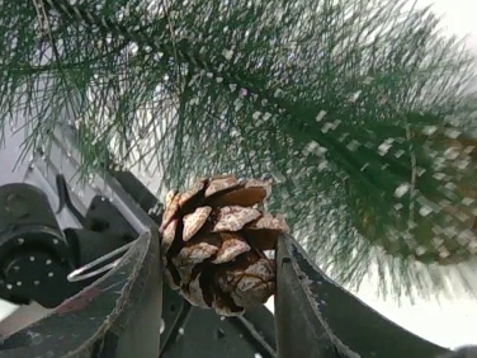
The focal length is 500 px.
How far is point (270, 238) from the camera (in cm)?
14.0
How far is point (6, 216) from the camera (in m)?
0.372
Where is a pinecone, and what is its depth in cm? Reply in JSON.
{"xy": [217, 230], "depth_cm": 13.8}
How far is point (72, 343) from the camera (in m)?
0.071
